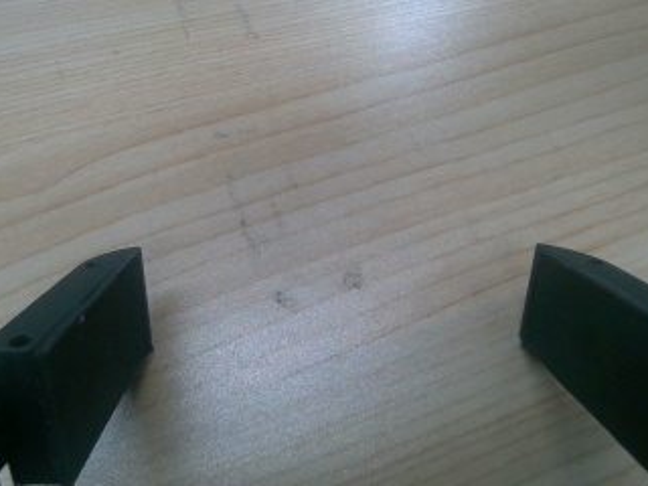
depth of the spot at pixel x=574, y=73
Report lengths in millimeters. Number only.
149

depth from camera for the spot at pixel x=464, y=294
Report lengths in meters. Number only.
0.111

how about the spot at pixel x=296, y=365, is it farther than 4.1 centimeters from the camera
yes

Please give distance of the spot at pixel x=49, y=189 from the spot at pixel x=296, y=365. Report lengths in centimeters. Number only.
8.3

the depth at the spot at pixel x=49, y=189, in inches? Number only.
4.5

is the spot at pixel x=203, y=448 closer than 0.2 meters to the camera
yes

